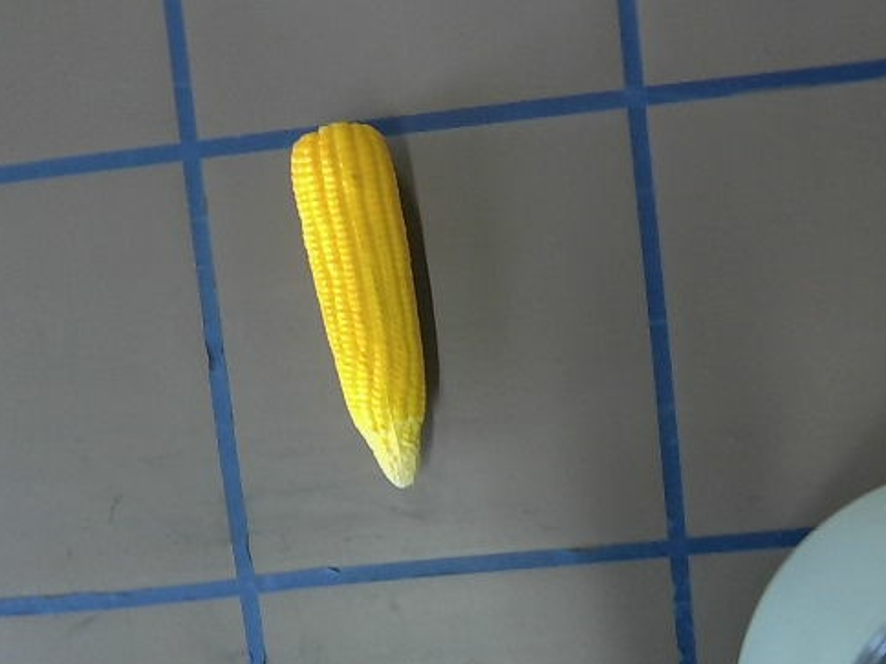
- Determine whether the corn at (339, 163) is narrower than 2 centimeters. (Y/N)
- N
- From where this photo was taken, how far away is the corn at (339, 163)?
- 41.0 centimeters
